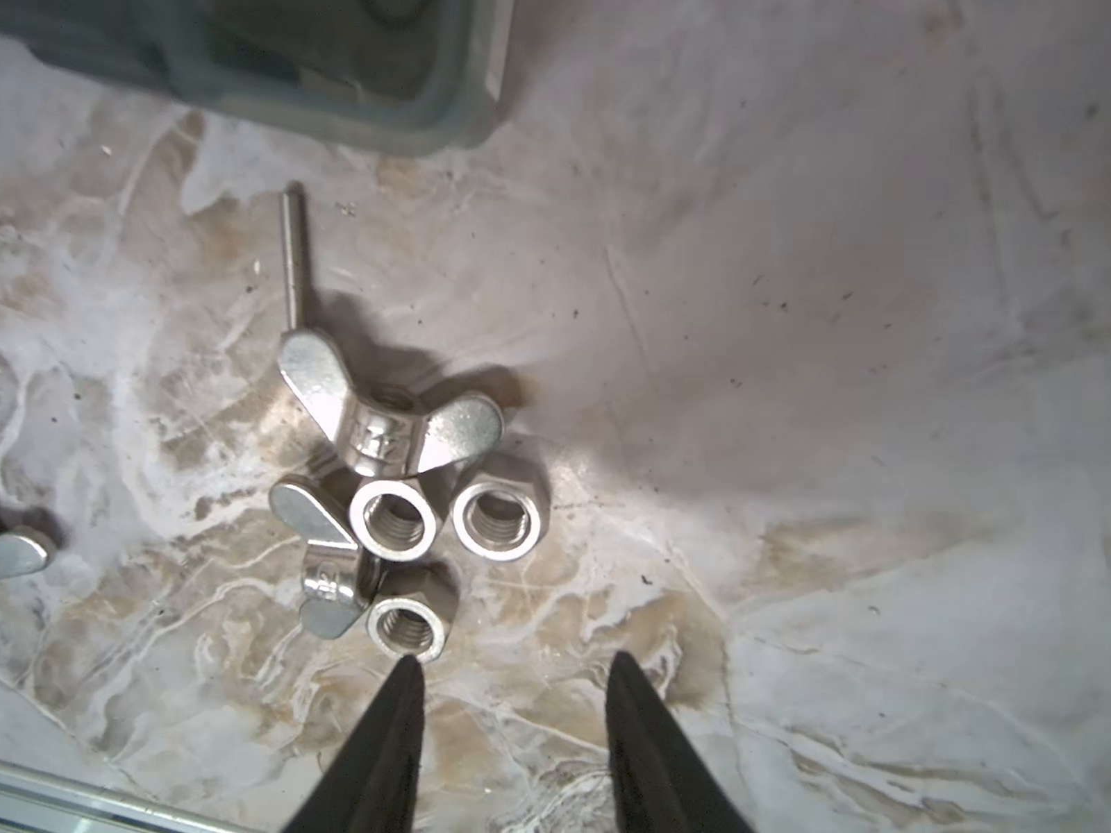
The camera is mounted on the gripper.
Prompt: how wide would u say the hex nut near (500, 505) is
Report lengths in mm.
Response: 25

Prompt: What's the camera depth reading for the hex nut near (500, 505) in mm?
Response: 132

